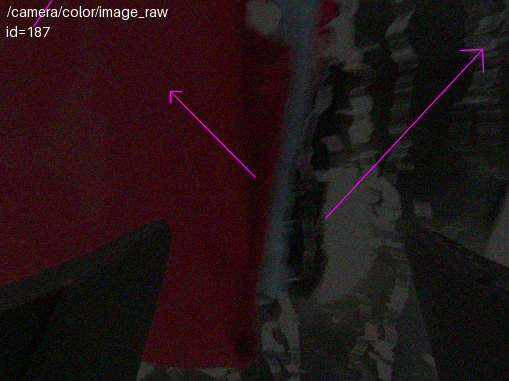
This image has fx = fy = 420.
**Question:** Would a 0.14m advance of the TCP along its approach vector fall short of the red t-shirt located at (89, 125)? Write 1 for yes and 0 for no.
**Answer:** 0

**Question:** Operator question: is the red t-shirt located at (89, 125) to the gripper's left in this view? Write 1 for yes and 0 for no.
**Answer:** 1

